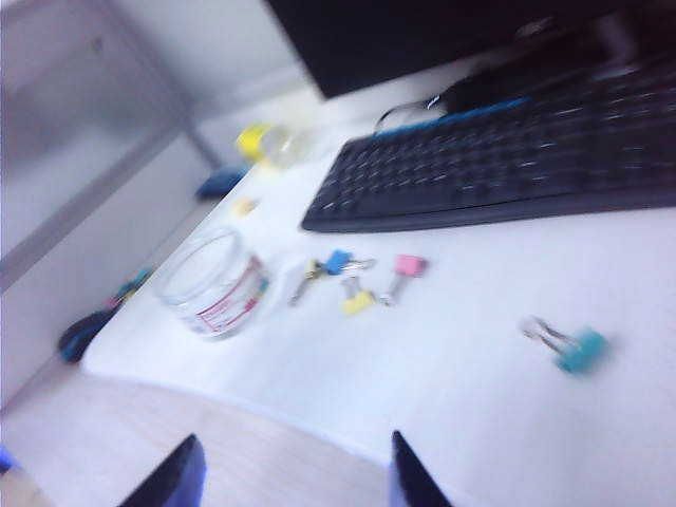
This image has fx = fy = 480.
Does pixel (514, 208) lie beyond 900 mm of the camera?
Nope
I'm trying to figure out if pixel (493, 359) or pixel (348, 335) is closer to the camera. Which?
Pixel (493, 359)
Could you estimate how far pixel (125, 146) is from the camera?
893 mm
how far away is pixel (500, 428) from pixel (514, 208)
170 mm
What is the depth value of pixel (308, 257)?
503 mm
